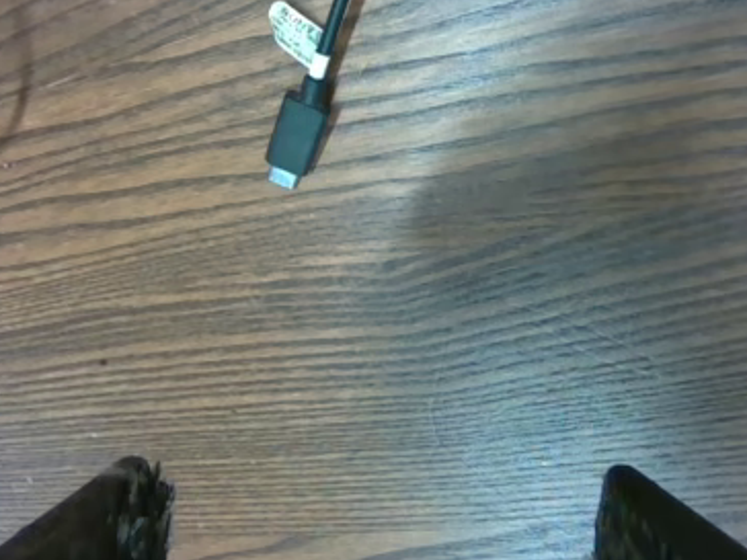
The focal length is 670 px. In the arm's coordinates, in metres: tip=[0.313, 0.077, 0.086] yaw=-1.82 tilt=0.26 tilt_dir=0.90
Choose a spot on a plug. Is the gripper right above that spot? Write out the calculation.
Plug: at (302, 115)
Going straight down, the gripper lands at: (474, 274)
Offset right in the image ~ -0.045 m
Offset up in the image ~ 0.042 m
Image right, in the arm's axes = (cos(yaw), sin(yaw)) = (cos(-1.82), sin(-1.82)) = (-0.247, -0.969)
Image up, in the arm's axes = (-sin(yaw), cos(yaw)) = (0.969, -0.247)
Move = offset right * image right + offset up * image up = -0.045 * (-0.247, -0.969) + 0.042 * (0.969, -0.247) = (0.052, 0.033) m
Target = tip + move = (0.313, 0.077) + (0.052, 0.033) = (0.365, 0.110) m
Length of the move = sqrt(0.052**2 + 0.033**2) = 0.062 m
Lined up (within 0.02 m)? 0.062 >= 0.02, so no
